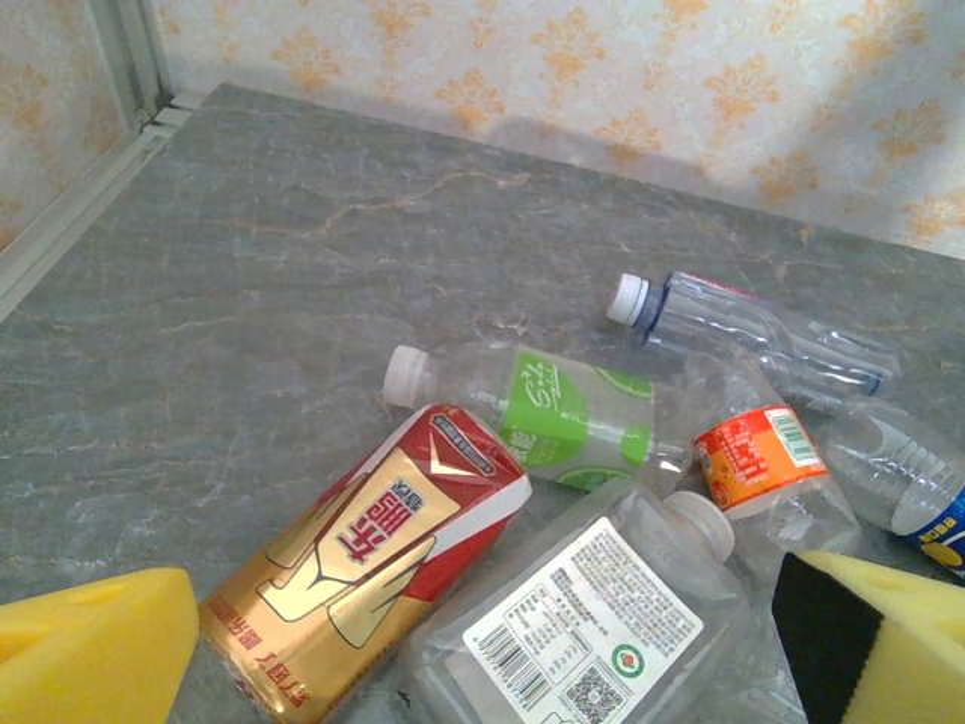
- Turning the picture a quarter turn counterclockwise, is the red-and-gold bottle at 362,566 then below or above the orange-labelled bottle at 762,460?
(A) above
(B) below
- (B)
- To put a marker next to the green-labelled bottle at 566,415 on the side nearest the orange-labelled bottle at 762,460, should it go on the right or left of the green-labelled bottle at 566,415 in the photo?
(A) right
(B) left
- (A)
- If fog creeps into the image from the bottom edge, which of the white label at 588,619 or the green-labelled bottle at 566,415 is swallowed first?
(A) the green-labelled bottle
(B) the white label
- (B)
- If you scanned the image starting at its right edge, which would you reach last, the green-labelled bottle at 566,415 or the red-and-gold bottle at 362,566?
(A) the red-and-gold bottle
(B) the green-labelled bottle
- (A)
